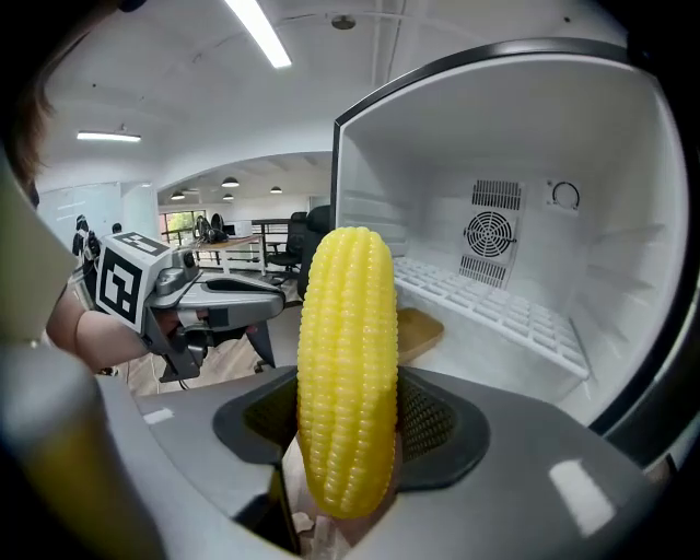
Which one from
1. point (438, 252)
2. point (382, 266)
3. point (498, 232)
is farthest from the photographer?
point (438, 252)

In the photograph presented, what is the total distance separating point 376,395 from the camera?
0.074m

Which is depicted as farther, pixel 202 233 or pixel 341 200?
pixel 202 233

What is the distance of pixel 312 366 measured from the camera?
3.01 inches

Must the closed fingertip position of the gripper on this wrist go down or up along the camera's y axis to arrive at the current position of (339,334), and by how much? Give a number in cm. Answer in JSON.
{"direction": "up", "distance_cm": 2.6}

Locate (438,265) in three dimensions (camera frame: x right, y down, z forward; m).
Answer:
(0.198, -0.035, 0.349)

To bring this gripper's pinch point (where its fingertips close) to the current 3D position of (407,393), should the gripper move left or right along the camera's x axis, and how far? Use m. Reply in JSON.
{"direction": "right", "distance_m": 0.038}

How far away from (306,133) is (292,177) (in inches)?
69.09

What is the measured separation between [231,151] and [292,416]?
12.440 ft

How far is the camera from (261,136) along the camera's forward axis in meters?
2.040

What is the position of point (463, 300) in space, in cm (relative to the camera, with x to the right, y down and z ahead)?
(14.1, 2.5, 18.4)

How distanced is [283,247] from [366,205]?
317.0cm

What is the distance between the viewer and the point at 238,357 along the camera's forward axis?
1224 mm

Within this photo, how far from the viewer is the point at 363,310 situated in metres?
0.086

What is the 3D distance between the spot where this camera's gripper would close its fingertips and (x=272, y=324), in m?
0.456

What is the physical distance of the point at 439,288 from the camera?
219mm

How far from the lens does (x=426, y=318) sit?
0.372 m

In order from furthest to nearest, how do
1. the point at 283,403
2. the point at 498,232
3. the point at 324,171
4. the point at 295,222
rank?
the point at 324,171 → the point at 295,222 → the point at 498,232 → the point at 283,403

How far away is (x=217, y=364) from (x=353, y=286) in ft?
5.626

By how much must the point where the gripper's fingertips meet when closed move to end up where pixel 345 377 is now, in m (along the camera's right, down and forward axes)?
(0.004, -0.006, -0.033)

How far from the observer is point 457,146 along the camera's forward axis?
197 millimetres

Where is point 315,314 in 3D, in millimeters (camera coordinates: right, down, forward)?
(-19, 18, 86)

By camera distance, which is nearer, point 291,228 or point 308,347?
point 308,347

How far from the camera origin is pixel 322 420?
69mm

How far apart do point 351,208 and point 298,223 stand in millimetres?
2725

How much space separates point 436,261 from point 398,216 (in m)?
0.136
